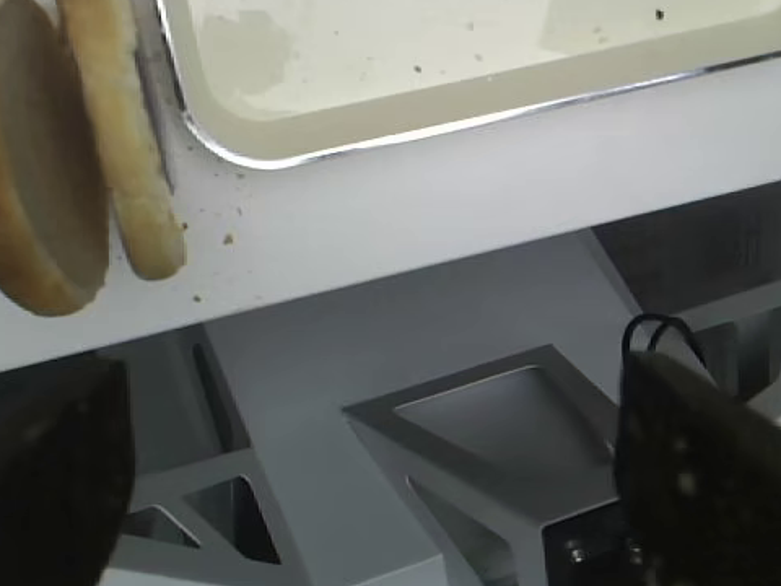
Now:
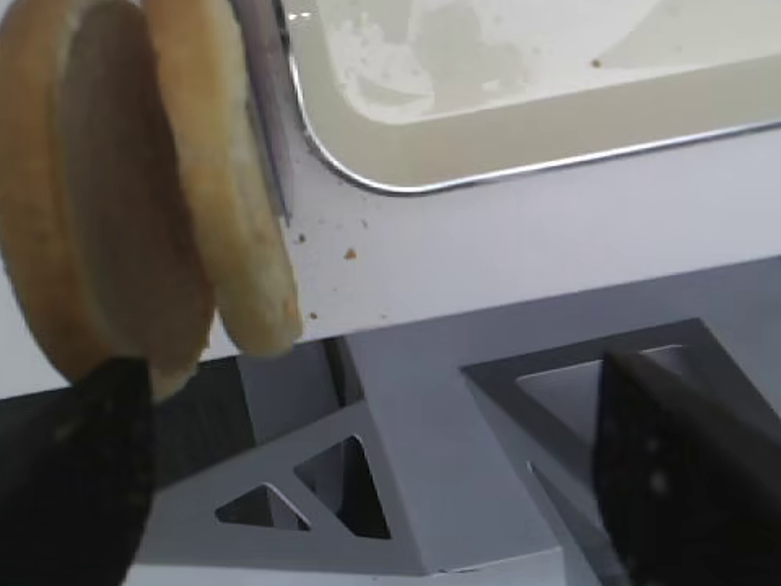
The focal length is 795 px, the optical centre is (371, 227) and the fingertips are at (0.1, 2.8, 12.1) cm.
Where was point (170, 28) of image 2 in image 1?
out of view
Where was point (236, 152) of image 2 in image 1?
[128, 78]
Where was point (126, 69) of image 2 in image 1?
[35, 52]
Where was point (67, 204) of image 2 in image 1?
out of view
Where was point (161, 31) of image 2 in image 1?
[70, 0]
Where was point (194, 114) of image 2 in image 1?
[96, 52]
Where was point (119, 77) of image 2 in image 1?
[30, 54]
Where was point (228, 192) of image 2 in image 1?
[122, 105]
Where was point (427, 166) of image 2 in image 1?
[288, 147]
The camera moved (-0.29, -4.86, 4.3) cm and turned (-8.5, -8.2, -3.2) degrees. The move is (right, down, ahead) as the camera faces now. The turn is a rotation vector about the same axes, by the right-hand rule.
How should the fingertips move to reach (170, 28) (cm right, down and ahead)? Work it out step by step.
In image 1: out of view, so can't triangulate
Depth by eye ~ 13.8 cm
Right of the camera = (x - centre x) * depth / focal length = (170 - 371) * 13.8 / 795 = -3.5 cm
Down from the camera = (y - centre y) * depth / focal length = (28 - 227) * 13.8 / 795 = -3.5 cm
From the fingertips = (right, down, depth) - fingertips = (-3.5, -3.5, 13.8) - (0.1, 2.8, 12.1) = (-3.6, -6.3, 1.7) cm
Would closing now pinch that exact spot? no
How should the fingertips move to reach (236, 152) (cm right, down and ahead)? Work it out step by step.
In image 1: (128, 78)
Lens distortion: small
Without the rotation = (128, 78) rotated by (8.5, 8.2, 3.2) degrees = (253, -52)
Disparity in y = -52 - 152 = -204 px
Pixels from centre = -52 - 227 = -279 px
Depth = (focal length * move down - pixels from centre * move ahead) / disparity = (795 * (-4.86) - (-279) * 4.3) / (-204) = (-3863.7 - (-1199.7)) / (-204) = -2664 / (-204) = 13.1 cm
Right of the camera = (x - centre x) * depth / focal length = (236 - 371) * 13.1 / 795 = -2.2 cm
Down from the camera = (y - centre y) * depth / focal length = (152 - 227) * 13.1 / 795 = -1.2 cm
From the fingertips = (right, down, depth) - fingertips = (-2.2, -1.2, 13.1) - (0.1, 2.8, 12.1) = (-2.3, -4.0, 1.0) cm
Would closing now pinch that exact spot? no
